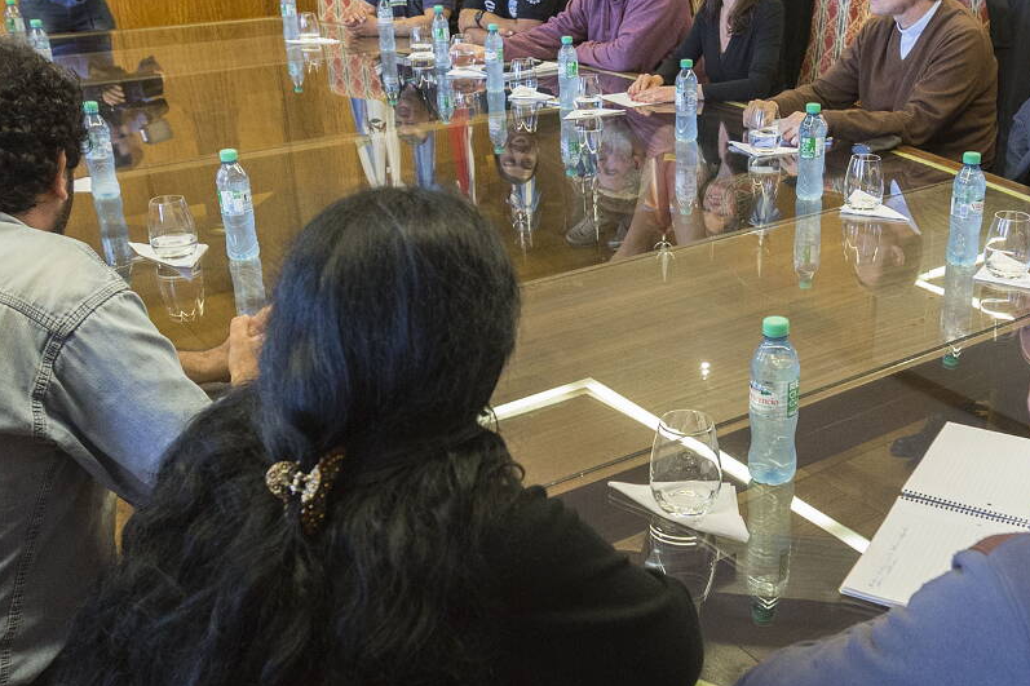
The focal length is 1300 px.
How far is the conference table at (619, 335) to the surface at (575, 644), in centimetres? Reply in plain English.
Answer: Straight-line distance, the conference table at (619, 335) to the surface at (575, 644): 102.6 cm.
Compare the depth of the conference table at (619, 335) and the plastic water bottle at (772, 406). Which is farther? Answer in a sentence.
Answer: Of the two, the conference table at (619, 335) and the plastic water bottle at (772, 406), the farther is the conference table.
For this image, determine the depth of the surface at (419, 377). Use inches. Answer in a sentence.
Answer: The estimated depth of the surface at (419, 377) from the camera is 50.5 in.
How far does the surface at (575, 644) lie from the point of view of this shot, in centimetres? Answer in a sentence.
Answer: The camera sees the surface at (575, 644) at a depth of 135.4 cm.
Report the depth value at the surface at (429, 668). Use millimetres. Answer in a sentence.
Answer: In camera coordinates, the surface at (429, 668) has a depth of 1256 mm.
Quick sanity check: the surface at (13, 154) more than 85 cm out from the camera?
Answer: Yep.
